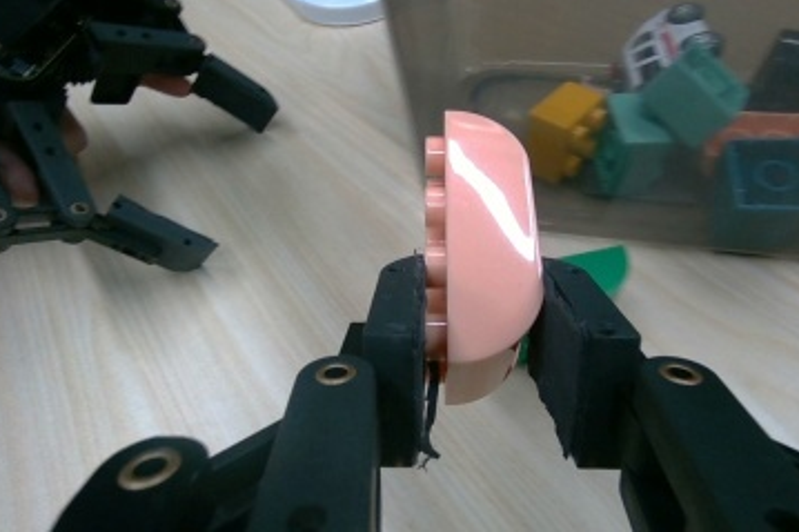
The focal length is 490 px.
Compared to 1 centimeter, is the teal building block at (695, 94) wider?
yes
